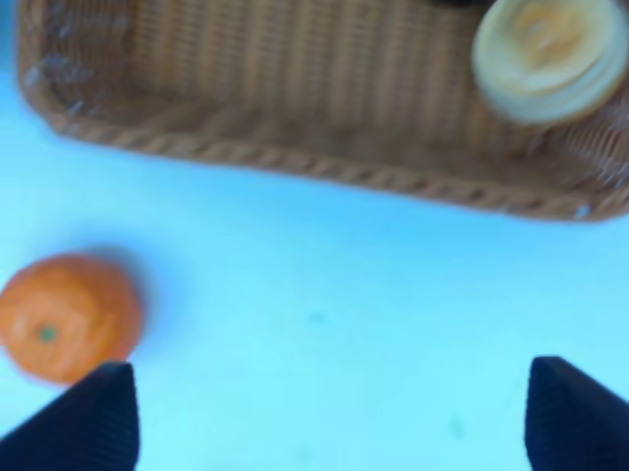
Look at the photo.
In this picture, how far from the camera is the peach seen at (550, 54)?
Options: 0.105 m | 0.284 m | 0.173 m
0.284 m
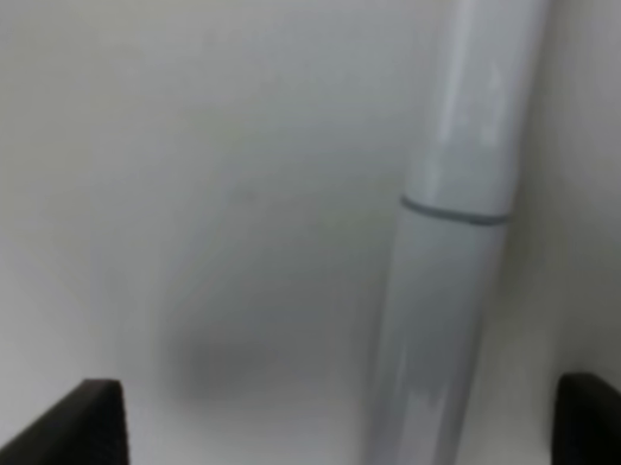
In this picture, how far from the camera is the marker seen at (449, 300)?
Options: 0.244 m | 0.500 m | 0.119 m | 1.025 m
0.119 m
